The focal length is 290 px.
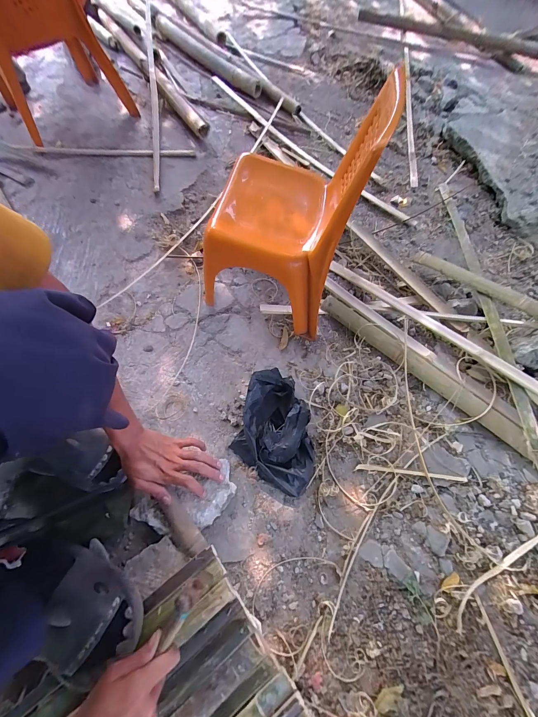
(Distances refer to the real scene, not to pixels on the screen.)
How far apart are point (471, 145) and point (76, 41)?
57.49 inches

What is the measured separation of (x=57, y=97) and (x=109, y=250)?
94.5 cm

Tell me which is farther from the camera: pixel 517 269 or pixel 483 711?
pixel 517 269

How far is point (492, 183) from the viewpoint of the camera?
86.8 centimetres

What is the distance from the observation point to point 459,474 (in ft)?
1.857

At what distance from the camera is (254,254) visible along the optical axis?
23.54 inches

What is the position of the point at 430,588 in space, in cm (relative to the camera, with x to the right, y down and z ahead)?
(29.1, 41.5, 51.6)

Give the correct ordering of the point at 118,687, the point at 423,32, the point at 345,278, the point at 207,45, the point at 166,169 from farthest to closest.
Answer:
the point at 207,45, the point at 423,32, the point at 166,169, the point at 345,278, the point at 118,687

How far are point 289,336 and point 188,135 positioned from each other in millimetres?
935

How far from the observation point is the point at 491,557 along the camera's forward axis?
1.705ft

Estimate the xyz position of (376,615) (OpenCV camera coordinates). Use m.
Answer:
(0.194, 0.463, 0.514)

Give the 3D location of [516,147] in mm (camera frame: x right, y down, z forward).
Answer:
(820, -697, 946)

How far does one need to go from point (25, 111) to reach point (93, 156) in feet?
0.833

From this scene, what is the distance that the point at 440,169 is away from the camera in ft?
3.083

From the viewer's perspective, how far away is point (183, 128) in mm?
1104

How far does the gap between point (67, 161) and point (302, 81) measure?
958 millimetres

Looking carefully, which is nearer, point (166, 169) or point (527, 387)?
point (527, 387)

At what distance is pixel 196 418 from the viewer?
640mm

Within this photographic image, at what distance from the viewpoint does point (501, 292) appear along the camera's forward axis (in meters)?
0.663

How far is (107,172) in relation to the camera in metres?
0.977

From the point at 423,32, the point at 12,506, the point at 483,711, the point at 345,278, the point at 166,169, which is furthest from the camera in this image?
the point at 423,32

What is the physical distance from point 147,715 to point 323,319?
72.3 cm

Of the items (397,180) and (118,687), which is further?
(397,180)
